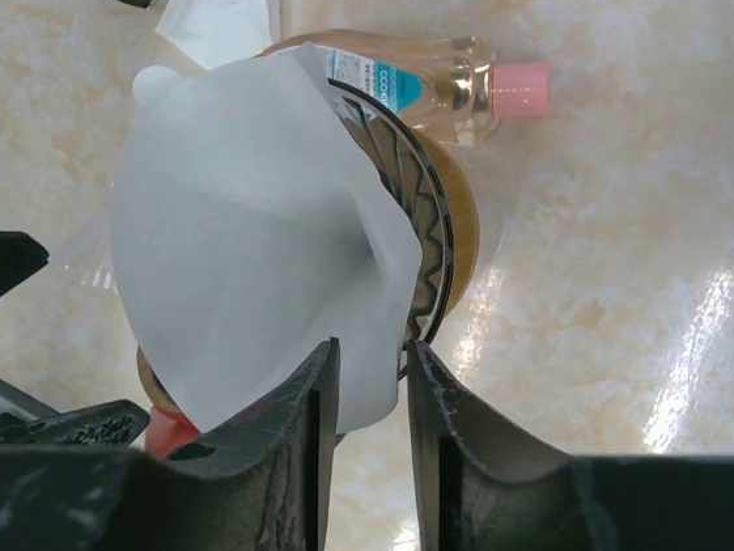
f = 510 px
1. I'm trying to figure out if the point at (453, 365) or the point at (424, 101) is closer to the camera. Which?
point at (424, 101)
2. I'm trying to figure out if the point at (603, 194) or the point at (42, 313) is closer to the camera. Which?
point at (603, 194)
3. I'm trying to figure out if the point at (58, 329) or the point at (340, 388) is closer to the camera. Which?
point at (340, 388)
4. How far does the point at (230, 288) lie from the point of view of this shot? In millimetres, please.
155
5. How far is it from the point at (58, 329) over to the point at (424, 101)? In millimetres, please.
437
